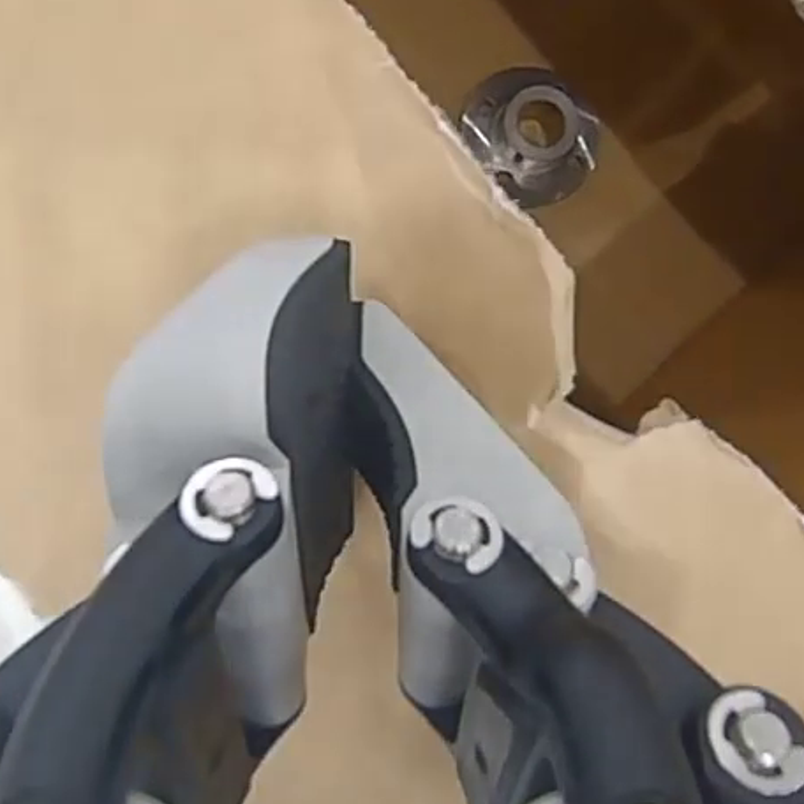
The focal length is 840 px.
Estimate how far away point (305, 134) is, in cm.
15.0
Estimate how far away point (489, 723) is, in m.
0.085
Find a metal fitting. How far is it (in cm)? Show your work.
Location: (533, 138)
Edges: (480, 83), (580, 188)
Apparent span = sqrt((580 - 480)^2 + (188 - 83)^2) = 145 px
Physical span ≈ 5.8 cm
Depth = focal length * physical span / apparent span = 840 * 5.8 / 145 = 33.6 cm
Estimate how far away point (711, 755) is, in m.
0.073
